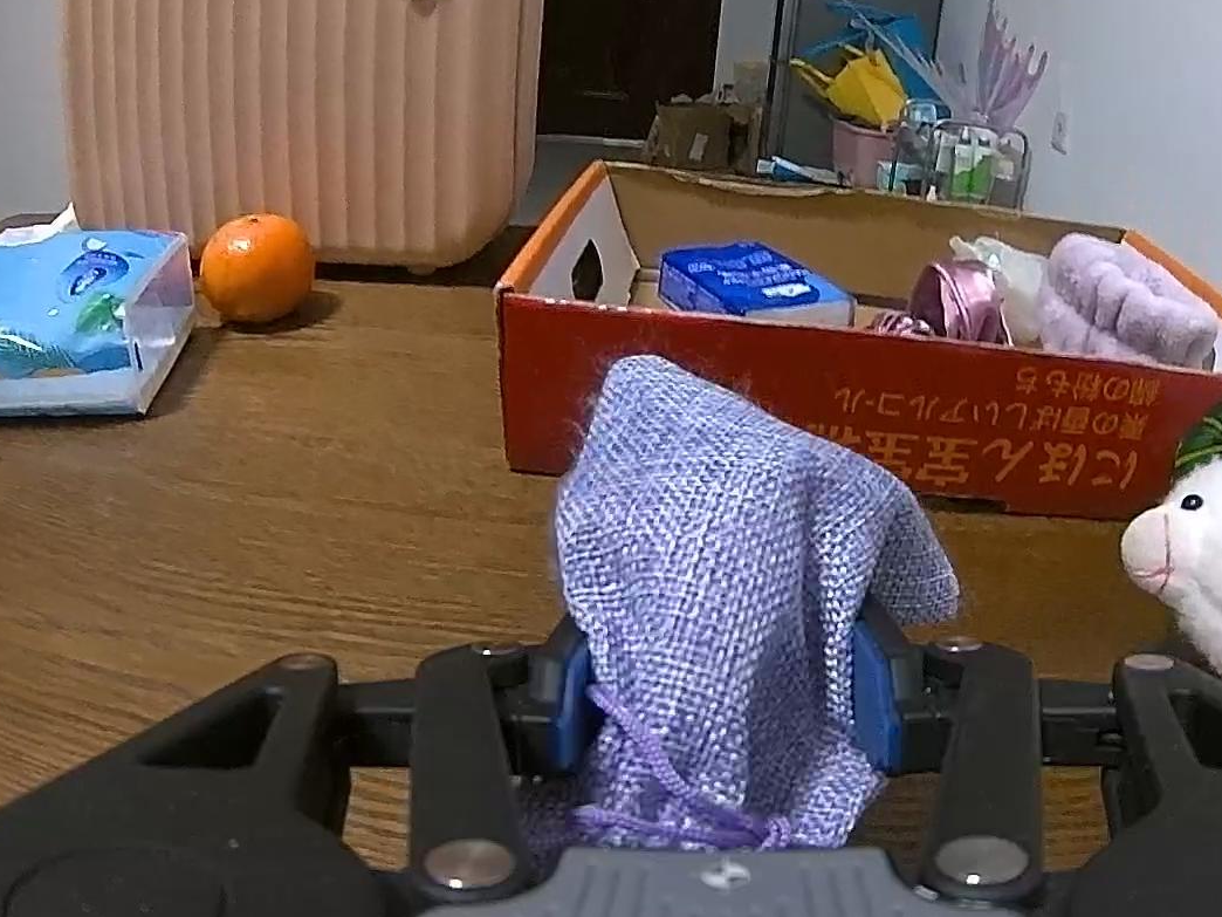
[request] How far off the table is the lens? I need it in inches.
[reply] about 7.1 in
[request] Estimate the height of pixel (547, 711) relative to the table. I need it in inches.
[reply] about 3.9 in
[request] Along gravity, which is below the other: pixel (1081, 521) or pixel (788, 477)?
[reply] pixel (1081, 521)
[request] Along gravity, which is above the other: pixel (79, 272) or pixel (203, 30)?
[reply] pixel (203, 30)
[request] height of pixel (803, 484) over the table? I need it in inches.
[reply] about 4.2 in
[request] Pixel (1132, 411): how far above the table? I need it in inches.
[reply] about 2.1 in
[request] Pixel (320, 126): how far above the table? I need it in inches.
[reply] about 3.7 in
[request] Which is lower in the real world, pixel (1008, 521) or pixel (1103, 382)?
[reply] pixel (1008, 521)
